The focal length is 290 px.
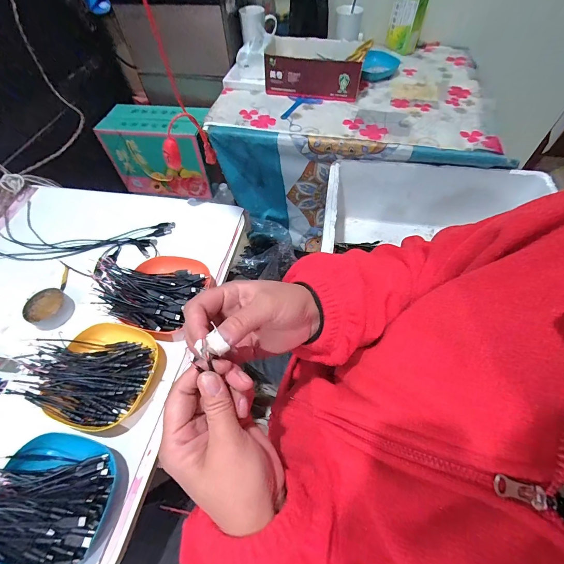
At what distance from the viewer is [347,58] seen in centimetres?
76.3

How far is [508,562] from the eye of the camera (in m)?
0.143

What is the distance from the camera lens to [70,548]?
0.976ft

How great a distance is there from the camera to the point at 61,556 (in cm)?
29.2

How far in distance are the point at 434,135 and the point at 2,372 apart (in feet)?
3.084

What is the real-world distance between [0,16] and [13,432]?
0.866 meters

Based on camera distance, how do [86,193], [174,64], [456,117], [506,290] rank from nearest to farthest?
[506,290]
[86,193]
[456,117]
[174,64]

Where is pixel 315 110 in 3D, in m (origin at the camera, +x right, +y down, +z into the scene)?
(0.089, -0.451, 0.765)

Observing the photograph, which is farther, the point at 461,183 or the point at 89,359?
the point at 461,183

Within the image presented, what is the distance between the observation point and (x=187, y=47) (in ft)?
2.559

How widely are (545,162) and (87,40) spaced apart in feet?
6.011

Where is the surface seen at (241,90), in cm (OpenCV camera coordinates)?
(-11.3, -54.0, 82.2)

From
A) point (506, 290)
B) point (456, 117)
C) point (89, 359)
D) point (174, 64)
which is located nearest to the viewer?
point (506, 290)

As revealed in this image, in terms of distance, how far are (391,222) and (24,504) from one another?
939mm

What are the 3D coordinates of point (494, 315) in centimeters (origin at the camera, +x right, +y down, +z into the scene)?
(15.6, 2.5, 21.5)

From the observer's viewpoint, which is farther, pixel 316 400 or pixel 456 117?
pixel 456 117

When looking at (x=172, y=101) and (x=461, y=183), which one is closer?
(x=461, y=183)

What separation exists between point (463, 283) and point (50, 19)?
3.875 ft

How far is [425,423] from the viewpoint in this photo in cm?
21.2

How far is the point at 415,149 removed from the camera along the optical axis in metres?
0.675

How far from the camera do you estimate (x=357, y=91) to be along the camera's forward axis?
77.8 cm

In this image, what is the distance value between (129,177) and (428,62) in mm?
1037

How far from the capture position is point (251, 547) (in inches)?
7.32
